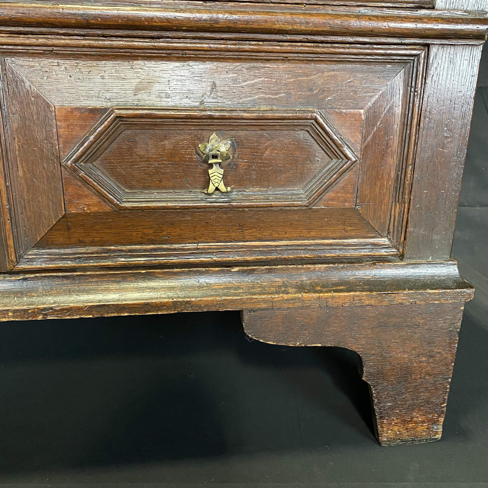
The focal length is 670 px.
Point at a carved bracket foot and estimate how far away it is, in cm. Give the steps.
Location: (384, 357)
Edge pixels: (246, 310), (447, 386)
Apparent size = √((447 - 246)² + (386 - 310)²) = 215 px
Actual size ≈ 25.3 cm
Distance = focal length × actual size / apparent size = 670 × 25.3 / 215 = 78.8 cm
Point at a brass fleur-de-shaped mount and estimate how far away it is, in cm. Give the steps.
Location: (215, 160)
Edge pixels: (214, 132), (215, 190)
Apparent size = √((215 - 214)² + (190 - 132)²) = 58 px
Actual size ≈ 6.2 cm
Distance = focal length × actual size / apparent size = 670 × 6.2 / 58 = 71.6 cm
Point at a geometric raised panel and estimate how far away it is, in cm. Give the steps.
Location: (180, 167)
Edge pixels: (63, 162), (356, 157)
Apparent size = √((356 - 63)² + (162 - 157)²) = 293 px
Actual size ≈ 31.5 cm
Distance = focal length × actual size / apparent size = 670 × 31.5 / 293 = 72.0 cm
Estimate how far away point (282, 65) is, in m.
0.703
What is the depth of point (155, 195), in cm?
72.8
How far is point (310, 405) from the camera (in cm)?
91.5
